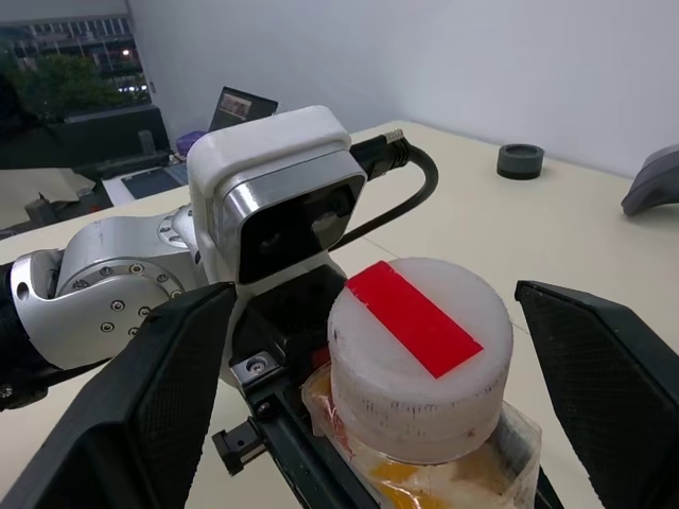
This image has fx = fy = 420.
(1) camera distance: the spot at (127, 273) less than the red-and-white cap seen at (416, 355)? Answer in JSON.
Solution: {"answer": false}
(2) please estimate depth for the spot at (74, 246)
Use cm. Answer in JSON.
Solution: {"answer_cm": 17.6}
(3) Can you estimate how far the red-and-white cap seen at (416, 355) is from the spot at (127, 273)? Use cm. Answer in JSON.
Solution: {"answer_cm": 13.4}
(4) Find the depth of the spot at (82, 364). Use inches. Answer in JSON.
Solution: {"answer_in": 6.9}
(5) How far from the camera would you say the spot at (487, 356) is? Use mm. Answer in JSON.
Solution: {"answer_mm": 78}
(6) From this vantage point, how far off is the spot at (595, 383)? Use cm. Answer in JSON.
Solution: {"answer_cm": 7.3}
